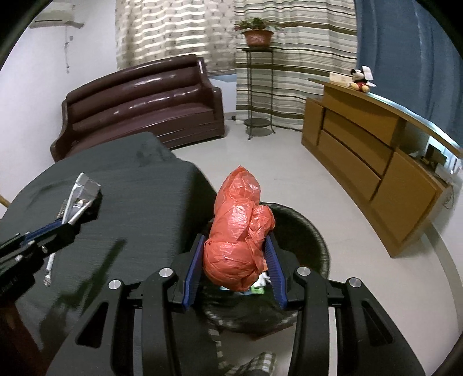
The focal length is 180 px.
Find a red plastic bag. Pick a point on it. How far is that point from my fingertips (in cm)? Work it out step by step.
Where the fingertips would meet: at (236, 244), depth ≈ 12.9 cm
Red plastic bag: at (233, 264), depth ≈ 9.8 cm
Ahead = object depth - fingertip depth = 9.8 - 12.9 = -3.1 cm
Right of the fingertips ≈ -0.1 cm
Down from the fingertips ≈ 0.4 cm
Distance = sqrt(ahead^2 + right^2 + down^2) = sqrt((-3.1)^2 + (-0.1)^2 + 0.4^2) = 3.1 cm
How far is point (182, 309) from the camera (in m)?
0.06
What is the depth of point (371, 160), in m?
0.77
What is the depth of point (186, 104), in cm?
174.5
